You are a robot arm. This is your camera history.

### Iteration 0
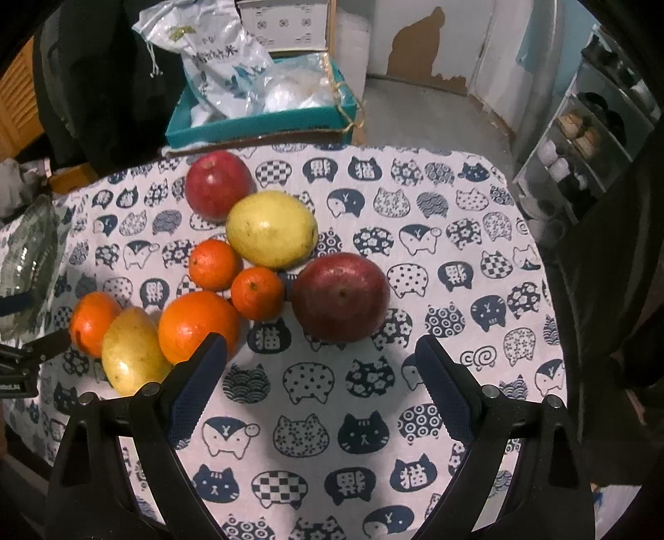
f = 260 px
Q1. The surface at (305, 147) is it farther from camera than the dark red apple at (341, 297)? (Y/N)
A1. Y

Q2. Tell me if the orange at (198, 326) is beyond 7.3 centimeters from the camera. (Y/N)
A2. Y

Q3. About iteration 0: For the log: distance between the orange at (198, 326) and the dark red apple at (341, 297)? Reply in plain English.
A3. Roughly 10.0 centimeters in a straight line.


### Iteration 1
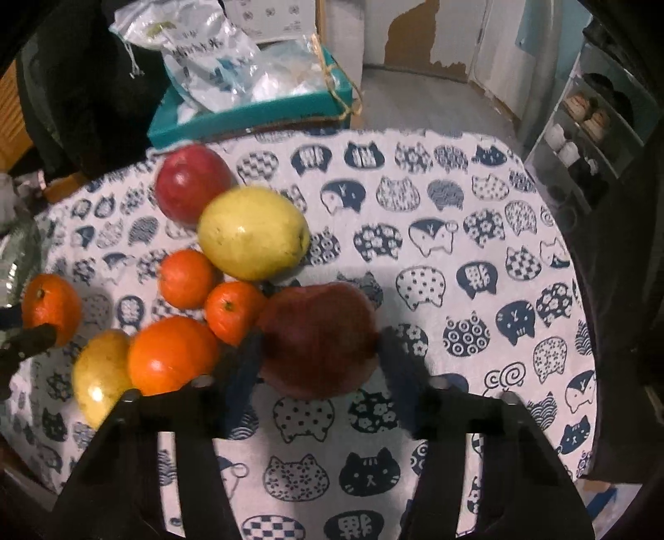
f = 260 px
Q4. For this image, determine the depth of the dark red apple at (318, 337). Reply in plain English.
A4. The depth is 10.9 centimeters.


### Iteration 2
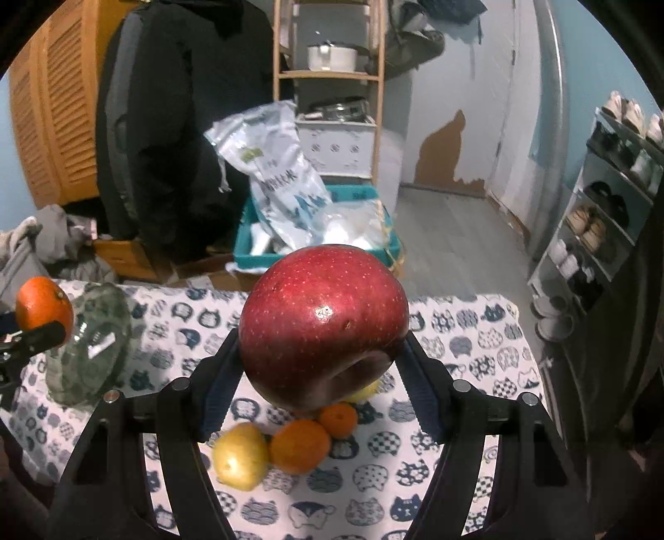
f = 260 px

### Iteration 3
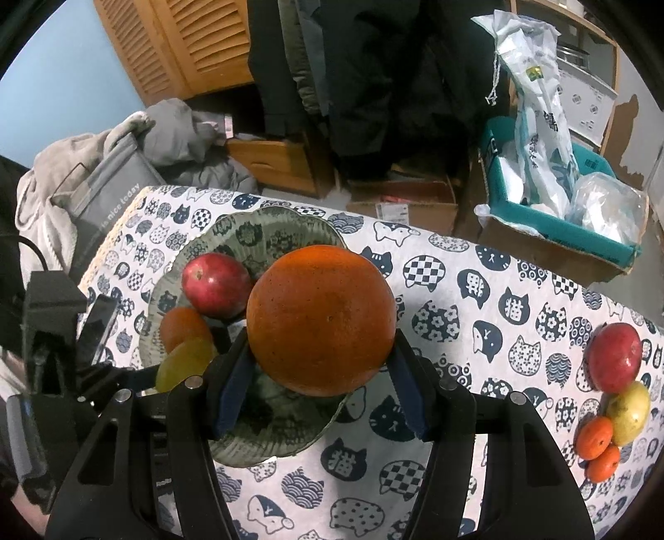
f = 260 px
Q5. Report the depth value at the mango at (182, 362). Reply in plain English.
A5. The depth is 16.4 centimeters.

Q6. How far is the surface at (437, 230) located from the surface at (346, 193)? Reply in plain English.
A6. The distance is about 35.3 centimeters.

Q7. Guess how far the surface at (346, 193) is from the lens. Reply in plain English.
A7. Depth: 82.5 centimeters.


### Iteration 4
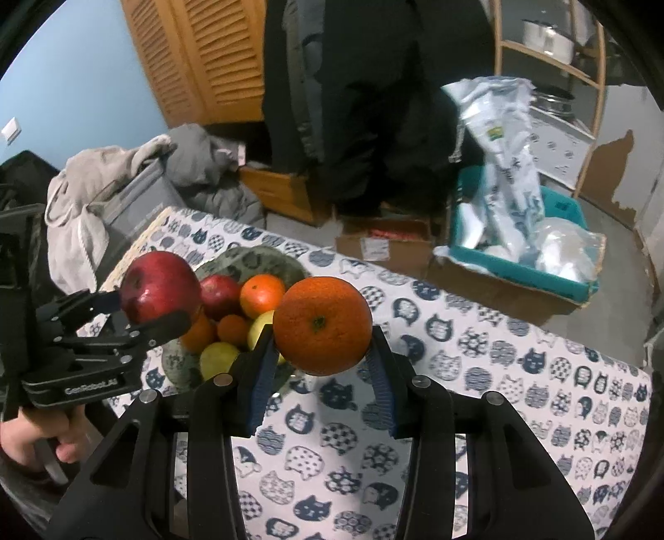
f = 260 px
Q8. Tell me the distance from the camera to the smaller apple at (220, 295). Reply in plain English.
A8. I'd say 33.7 centimeters.

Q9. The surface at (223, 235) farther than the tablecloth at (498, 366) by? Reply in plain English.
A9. It's 21.3 centimeters deeper.

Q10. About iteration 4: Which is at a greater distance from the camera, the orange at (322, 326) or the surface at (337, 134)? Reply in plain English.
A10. I think the surface at (337, 134).

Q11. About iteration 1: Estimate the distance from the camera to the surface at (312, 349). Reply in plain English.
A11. Estimated at 10.8 centimeters.

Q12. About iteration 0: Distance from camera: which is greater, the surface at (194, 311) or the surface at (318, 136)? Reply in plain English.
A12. My answer is the surface at (318, 136).

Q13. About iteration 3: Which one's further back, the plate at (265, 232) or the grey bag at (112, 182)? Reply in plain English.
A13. The grey bag is deeper.

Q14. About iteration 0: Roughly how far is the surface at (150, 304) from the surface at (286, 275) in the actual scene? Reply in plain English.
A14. Roughly 14.7 centimeters.

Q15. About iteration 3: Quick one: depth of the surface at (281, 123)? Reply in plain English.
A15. I'd estimate 48.8 centimeters.

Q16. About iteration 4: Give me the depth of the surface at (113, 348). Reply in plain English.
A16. Around 10.8 centimeters.

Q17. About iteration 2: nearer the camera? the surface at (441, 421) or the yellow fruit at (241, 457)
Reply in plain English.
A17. The surface at (441, 421) is nearer.

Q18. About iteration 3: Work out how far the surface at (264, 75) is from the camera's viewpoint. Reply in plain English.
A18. Roughly 41.0 centimeters.

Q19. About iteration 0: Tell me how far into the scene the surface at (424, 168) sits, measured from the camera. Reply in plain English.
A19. Approximately 28.0 centimeters.

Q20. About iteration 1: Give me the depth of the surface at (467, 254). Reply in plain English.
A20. Somewhere near 19.7 centimeters.

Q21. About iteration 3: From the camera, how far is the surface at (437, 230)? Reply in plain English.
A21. It's 58.2 centimeters away.

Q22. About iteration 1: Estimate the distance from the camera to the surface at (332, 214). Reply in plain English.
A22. It's 22.0 centimeters away.

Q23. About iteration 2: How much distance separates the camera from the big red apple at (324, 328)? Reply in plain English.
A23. The depth is 8.1 centimeters.

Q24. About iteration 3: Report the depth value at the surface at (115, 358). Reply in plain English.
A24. 26.9 centimeters or so.

